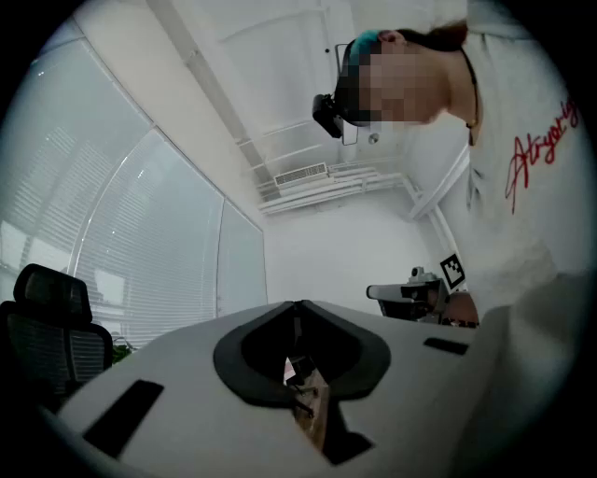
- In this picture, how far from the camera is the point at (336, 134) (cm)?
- 24.4 centimetres
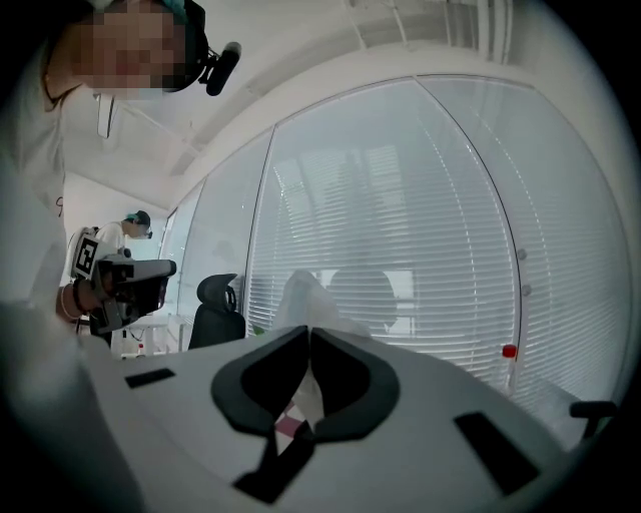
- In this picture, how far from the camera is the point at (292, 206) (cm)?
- 70.5 centimetres
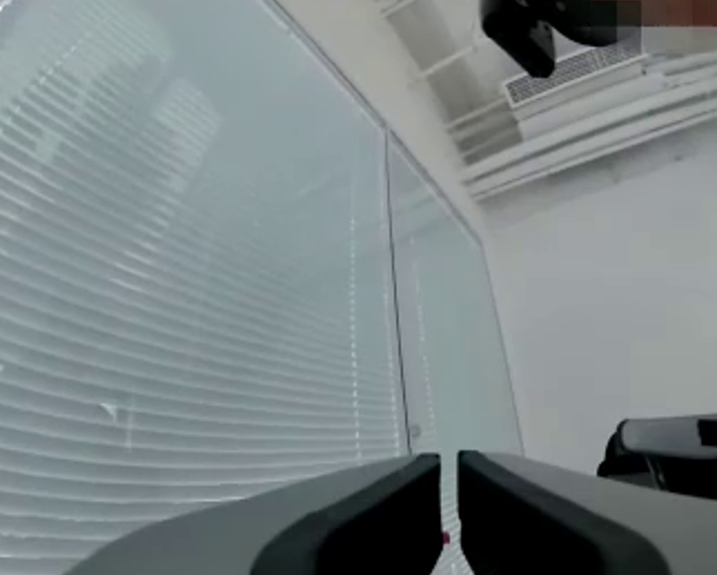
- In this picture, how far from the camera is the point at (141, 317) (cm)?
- 46.5 centimetres
